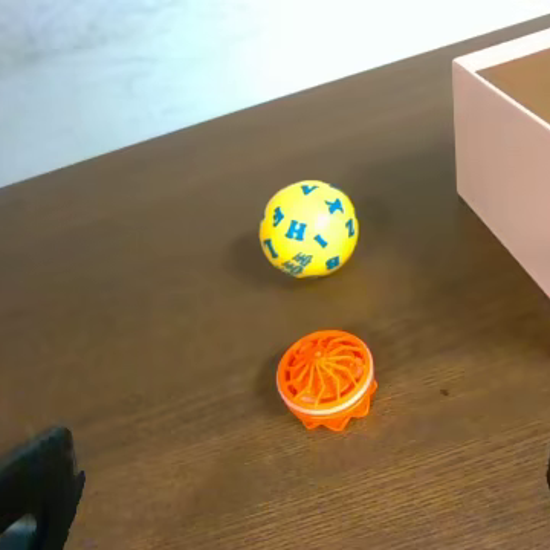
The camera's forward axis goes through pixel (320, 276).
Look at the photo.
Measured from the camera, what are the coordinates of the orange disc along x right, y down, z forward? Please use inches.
(0.1, 2.0, 10.0)
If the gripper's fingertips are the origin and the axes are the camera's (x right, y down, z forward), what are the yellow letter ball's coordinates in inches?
(-0.2, -2.5, 8.2)
